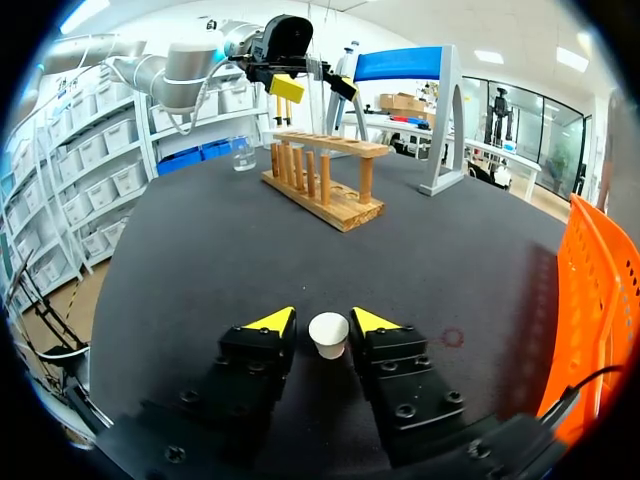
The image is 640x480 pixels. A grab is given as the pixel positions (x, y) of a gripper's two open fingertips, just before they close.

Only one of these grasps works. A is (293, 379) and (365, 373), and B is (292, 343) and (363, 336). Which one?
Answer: B

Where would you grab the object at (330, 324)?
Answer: [[295, 344], [360, 340]]

